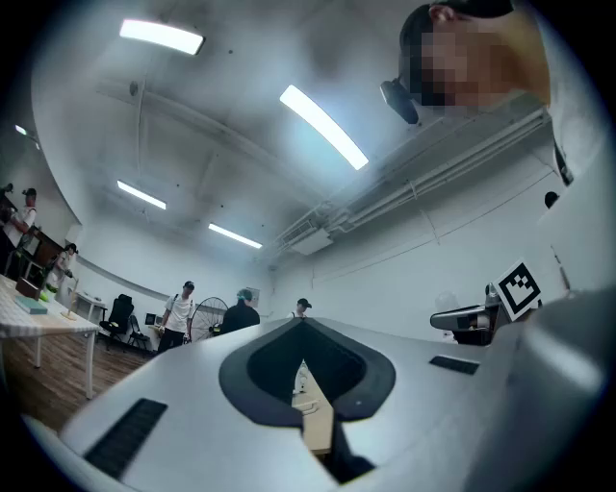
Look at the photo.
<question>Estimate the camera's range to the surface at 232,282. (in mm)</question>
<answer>3981 millimetres</answer>
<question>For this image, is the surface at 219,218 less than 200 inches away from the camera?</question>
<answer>yes</answer>
